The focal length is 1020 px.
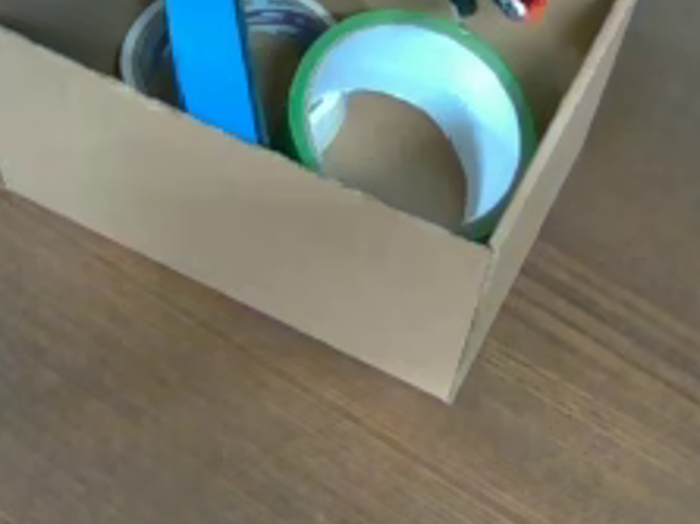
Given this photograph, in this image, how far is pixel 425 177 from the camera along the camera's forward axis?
0.404m

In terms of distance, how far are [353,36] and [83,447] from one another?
0.168 meters

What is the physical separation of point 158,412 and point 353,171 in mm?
121

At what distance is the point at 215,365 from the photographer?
0.368 m

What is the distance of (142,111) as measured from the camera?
305 millimetres

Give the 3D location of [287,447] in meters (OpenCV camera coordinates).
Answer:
(-0.021, 0.063, 0.353)

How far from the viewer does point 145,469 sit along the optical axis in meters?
0.348

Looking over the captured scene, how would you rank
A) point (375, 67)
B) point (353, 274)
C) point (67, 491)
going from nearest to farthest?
1. point (353, 274)
2. point (67, 491)
3. point (375, 67)

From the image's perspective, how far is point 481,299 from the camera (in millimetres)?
300

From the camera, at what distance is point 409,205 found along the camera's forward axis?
39.8 centimetres

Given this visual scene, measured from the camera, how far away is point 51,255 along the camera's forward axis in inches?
15.32

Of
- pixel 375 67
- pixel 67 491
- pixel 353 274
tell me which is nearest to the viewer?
pixel 353 274

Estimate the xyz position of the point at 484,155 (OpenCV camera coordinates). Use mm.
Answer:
(52, -40, 381)

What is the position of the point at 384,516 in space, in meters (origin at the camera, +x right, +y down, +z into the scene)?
(0.012, 0.084, 0.342)

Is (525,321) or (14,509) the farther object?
(525,321)

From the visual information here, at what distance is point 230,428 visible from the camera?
1.167 ft

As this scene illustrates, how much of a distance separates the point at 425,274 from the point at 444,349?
4.1cm

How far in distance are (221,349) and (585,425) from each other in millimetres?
133

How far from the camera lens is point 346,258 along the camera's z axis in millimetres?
315

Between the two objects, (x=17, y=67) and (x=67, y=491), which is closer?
(x=17, y=67)

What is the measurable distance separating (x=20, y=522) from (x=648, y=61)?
0.321m

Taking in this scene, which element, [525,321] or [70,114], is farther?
[525,321]
